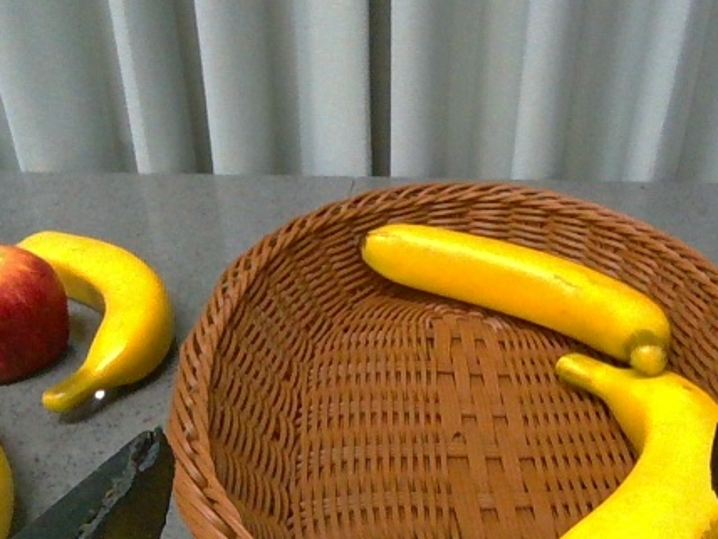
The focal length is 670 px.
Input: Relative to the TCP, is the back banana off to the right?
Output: Yes.
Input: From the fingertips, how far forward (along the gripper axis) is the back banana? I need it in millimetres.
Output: Approx. 248 millimeters.
